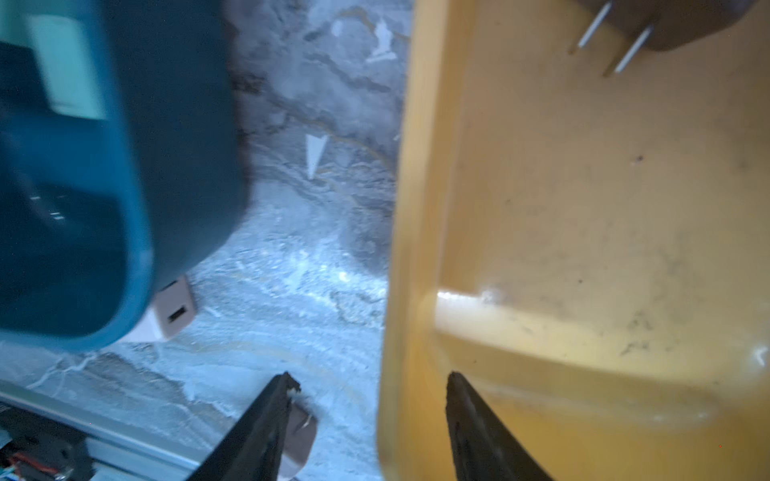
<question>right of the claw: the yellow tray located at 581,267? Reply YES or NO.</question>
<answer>YES</answer>
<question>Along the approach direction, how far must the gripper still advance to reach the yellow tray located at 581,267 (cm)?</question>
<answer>3.5 centimeters or so.</answer>
